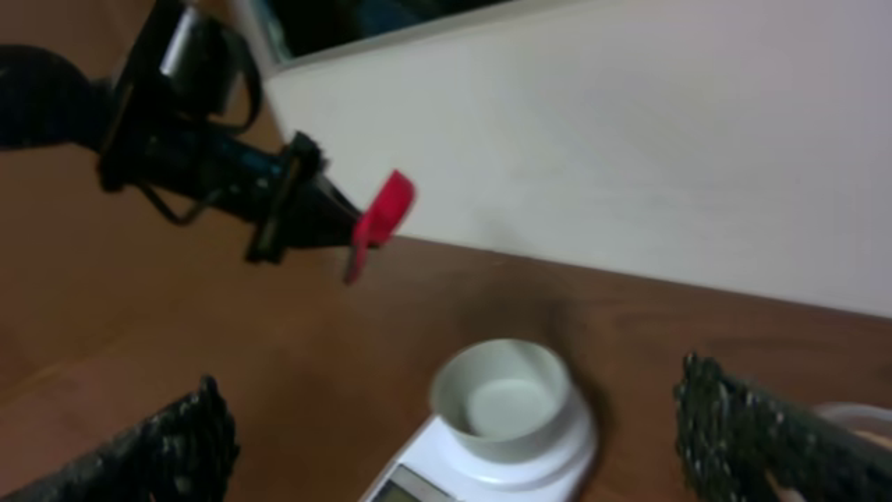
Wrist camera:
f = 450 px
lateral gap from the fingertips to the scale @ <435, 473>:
Left 0.7 cm
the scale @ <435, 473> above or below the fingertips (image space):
Below
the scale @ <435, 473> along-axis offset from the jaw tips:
21.2 cm
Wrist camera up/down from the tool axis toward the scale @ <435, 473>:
Down
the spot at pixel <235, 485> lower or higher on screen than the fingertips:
Lower
